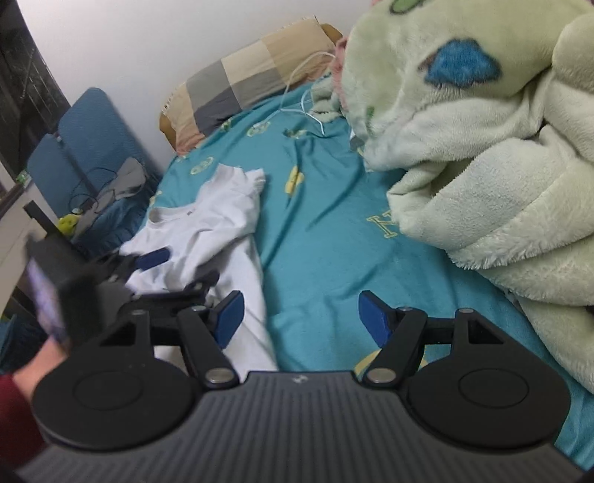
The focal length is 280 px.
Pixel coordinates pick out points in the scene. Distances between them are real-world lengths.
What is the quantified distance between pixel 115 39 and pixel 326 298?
1407 mm

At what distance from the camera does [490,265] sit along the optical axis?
0.477 feet

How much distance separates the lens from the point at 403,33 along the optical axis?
20.9 centimetres

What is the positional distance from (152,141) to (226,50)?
572 mm

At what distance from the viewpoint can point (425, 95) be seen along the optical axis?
17.5 centimetres

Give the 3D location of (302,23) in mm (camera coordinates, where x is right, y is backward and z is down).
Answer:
(2, -858, -807)

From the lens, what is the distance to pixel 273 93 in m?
0.85

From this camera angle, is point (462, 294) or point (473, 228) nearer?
point (473, 228)

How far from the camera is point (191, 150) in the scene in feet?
2.81

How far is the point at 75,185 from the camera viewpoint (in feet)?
3.50

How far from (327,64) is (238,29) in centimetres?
45.6

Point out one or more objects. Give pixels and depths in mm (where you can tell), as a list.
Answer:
- blue chair (92, 148): 1060 mm
- shirt (223, 219): 394 mm
- sheet (326, 230): 346 mm
- checked pillow (252, 78): 850 mm
- green fleece blanket (482, 148)
- white cable (302, 111)

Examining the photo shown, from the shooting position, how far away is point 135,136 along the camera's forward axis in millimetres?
1145

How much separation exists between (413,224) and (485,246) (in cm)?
5.6

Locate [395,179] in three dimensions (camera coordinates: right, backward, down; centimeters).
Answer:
(14.1, -39.3, -7.5)

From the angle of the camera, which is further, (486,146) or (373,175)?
(373,175)

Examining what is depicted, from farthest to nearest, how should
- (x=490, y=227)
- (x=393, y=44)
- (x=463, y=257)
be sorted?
(x=393, y=44) > (x=463, y=257) > (x=490, y=227)

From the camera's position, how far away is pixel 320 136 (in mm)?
569
